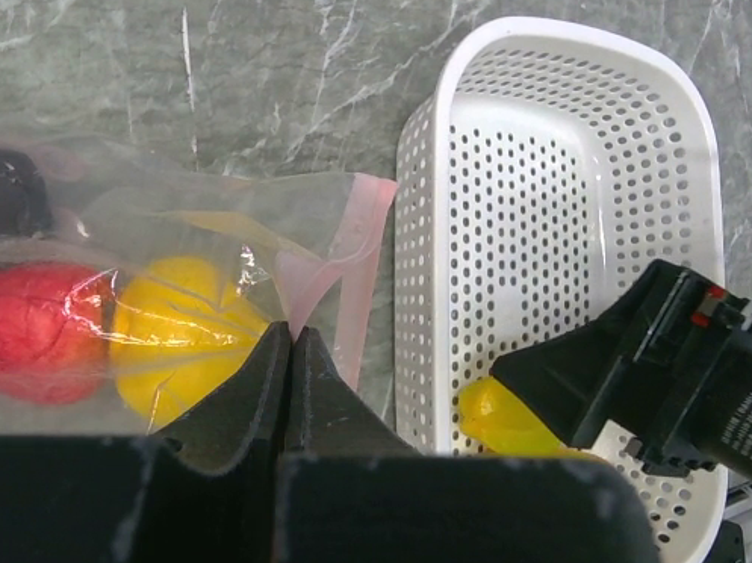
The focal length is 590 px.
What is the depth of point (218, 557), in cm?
5.6
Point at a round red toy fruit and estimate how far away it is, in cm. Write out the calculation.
Location: (29, 336)
Endpoints: (28, 399), (38, 263)
Size in the image = sqrt((38 - 28)^2 + (399 - 263)^2) = 136 px
Physical size: about 6.1 cm
Depth = focal length * physical size / size in the image = 590 * 6.1 / 136 = 26.5 cm
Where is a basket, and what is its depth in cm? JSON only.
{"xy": [557, 159], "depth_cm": 45.8}
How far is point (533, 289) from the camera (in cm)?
44.3
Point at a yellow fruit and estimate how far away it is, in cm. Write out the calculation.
Location: (188, 332)
Endpoints: (118, 389), (228, 283)
Size in the image = sqrt((228 - 118)^2 + (389 - 283)^2) = 153 px
Physical size: about 6.7 cm
Depth = focal length * physical size / size in the image = 590 * 6.7 / 153 = 25.8 cm
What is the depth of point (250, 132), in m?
0.36
